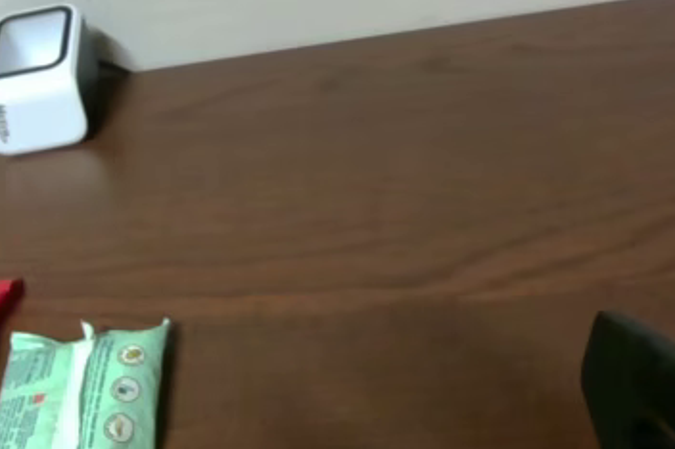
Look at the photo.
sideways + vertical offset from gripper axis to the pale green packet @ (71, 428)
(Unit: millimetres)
Move 78 millimetres left and 138 millimetres down.
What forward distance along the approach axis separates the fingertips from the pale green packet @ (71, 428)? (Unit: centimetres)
It's 11.0 centimetres.
